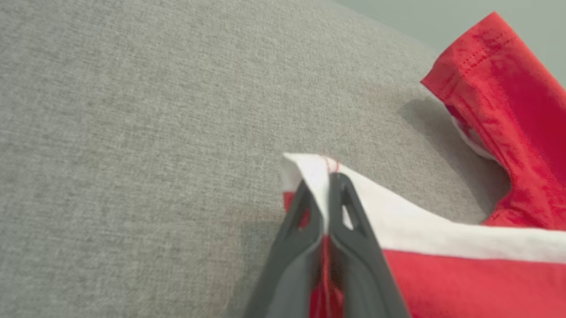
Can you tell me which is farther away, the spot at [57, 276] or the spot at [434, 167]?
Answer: Of the spot at [57, 276] and the spot at [434, 167], the one with the larger depth is the spot at [434, 167].
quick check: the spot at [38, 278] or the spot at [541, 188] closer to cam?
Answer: Of the spot at [38, 278] and the spot at [541, 188], the one in front from the camera's view is the spot at [38, 278].
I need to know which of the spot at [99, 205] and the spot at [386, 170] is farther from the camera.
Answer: In terms of distance to the camera, between the spot at [99, 205] and the spot at [386, 170] the larger belongs to the spot at [386, 170].
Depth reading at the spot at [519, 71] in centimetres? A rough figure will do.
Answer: The camera is separated from the spot at [519, 71] by 17 cm.
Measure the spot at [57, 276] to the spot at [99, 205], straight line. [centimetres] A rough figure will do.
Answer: The distance from the spot at [57, 276] to the spot at [99, 205] is 2 cm.
